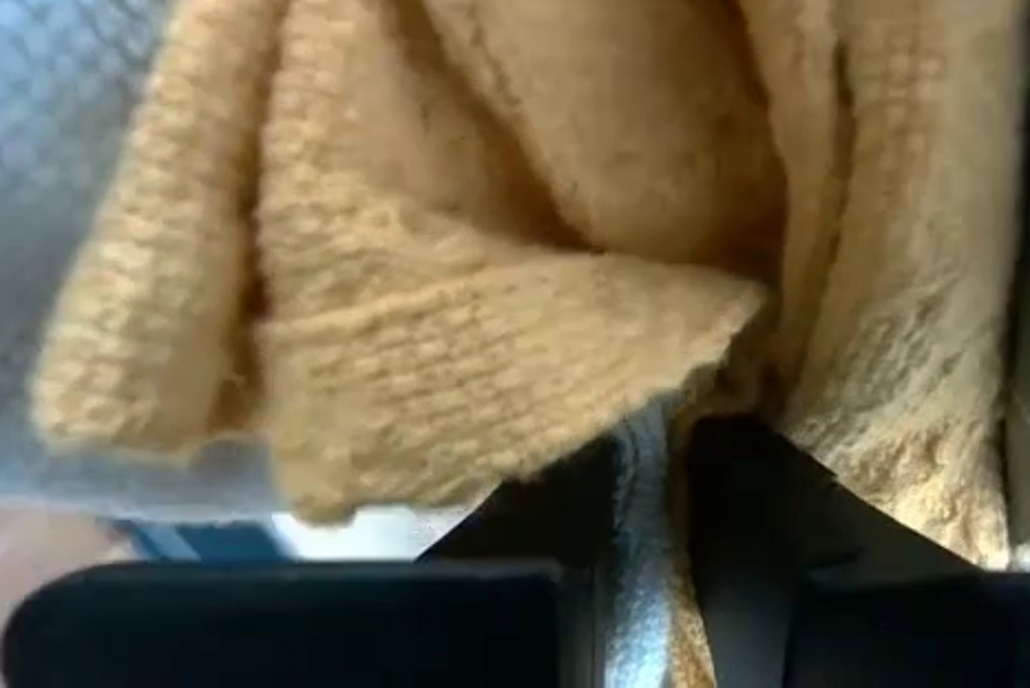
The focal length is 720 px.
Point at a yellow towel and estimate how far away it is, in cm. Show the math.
Location: (509, 224)
Endpoints: (106, 193), (1016, 230)
Apparent size = √((1016 − 106)² + (230 − 193)²) = 911 px
Actual size ≈ 10.4 cm
Distance = focal length × actual size / apparent size = 720 × 10.4 / 911 = 8.2 cm
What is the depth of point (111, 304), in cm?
7.4
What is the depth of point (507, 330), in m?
0.08
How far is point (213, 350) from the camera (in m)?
0.08
